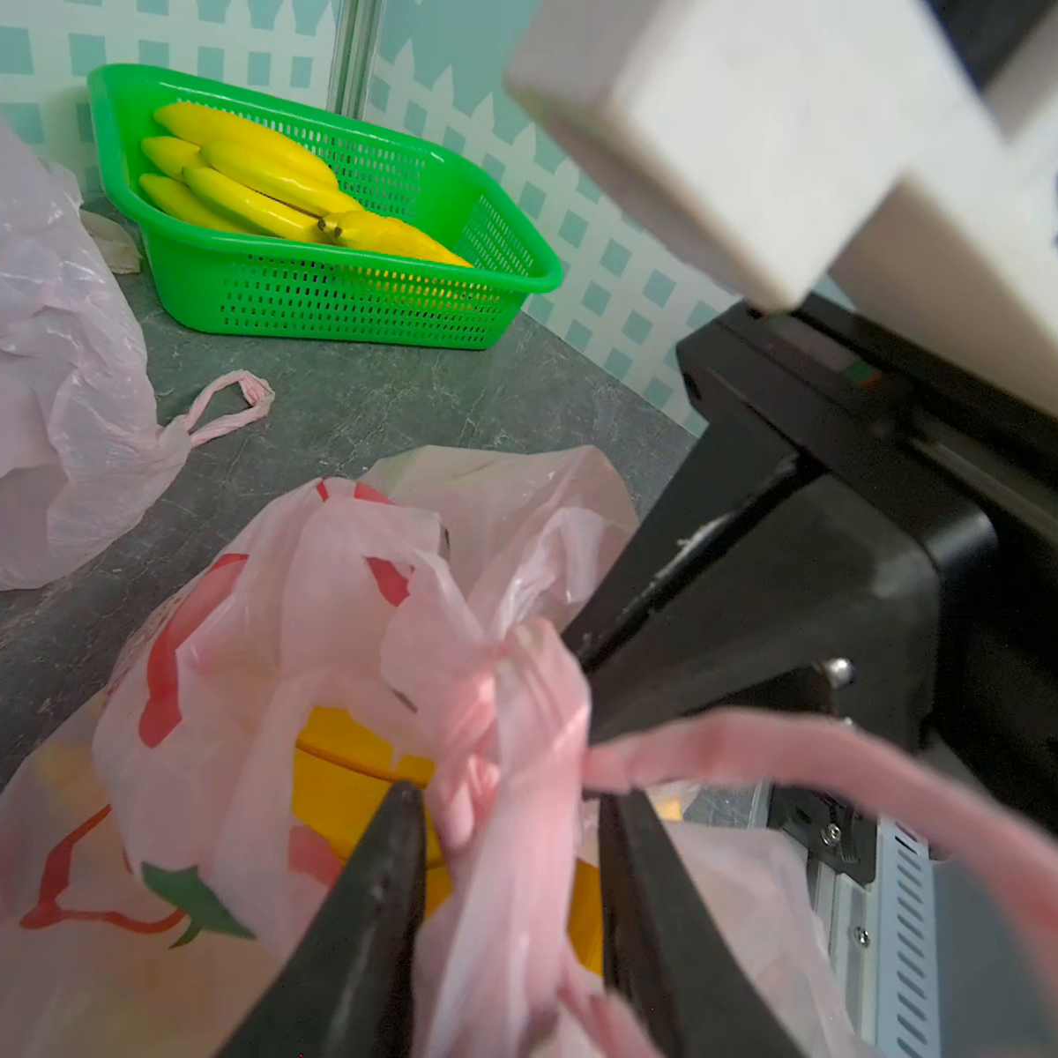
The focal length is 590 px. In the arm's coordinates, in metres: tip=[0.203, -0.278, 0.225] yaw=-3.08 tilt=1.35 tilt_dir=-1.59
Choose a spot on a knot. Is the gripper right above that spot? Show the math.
Knot: pixel (496, 725)
Going straight down, the gripper lands at: (509, 847)
Gap right in the image ≈ -0.009 m
Gap up in the image ≈ 0.008 m
Image right, in the arm's axes = (cos(yaw), sin(yaw)) = (cos(-3.08), sin(-3.08)) = (-0.998, -0.062)
Image up, in the arm's axes = (-sin(yaw), cos(yaw)) = (0.062, -0.998)
Move = gap right × image right + gap up × image up = -0.009 × (-0.998, -0.062) + 0.008 × (0.062, -0.998) = (0.009, -0.007) m
Target = tip + move = (0.203, -0.278) + (0.009, -0.007) = (0.212, -0.285) m
Length of the move = √(0.009² + (-0.007)²) = 0.011 m
Lined up (within 0.02 m)? 0.011 < 0.02, so yes
